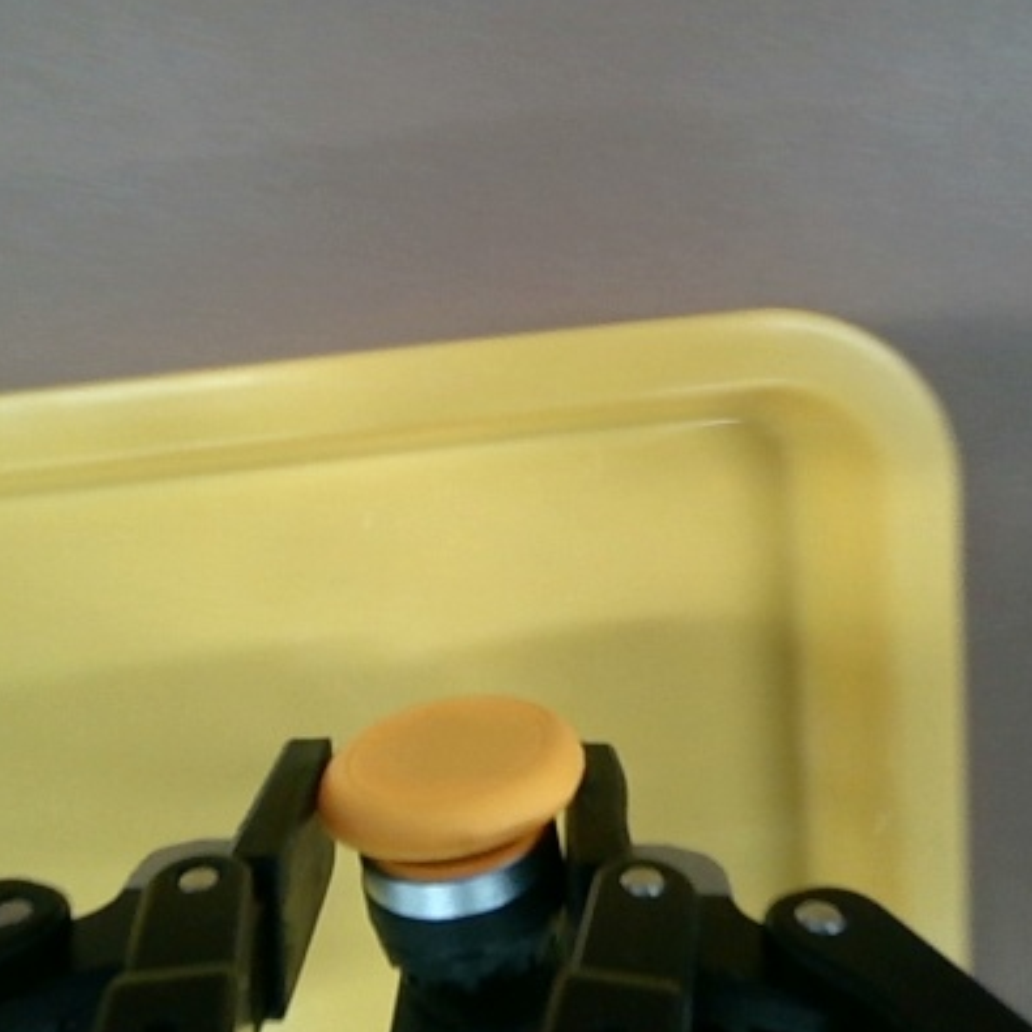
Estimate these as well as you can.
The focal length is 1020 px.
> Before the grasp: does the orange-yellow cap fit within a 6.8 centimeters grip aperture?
yep
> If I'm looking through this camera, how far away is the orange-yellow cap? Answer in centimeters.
around 13.6 centimeters
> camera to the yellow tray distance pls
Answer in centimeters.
around 21.3 centimeters
